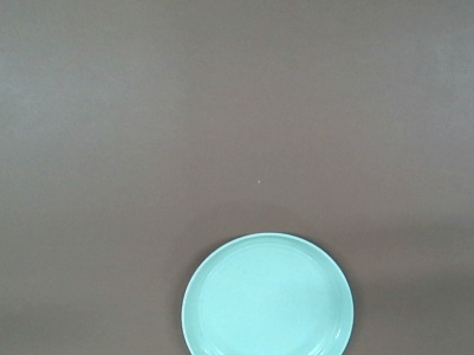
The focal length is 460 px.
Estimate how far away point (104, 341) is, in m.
0.548
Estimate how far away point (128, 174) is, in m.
0.515
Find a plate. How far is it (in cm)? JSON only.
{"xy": [267, 305], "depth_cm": 54.6}
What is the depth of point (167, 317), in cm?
54.6
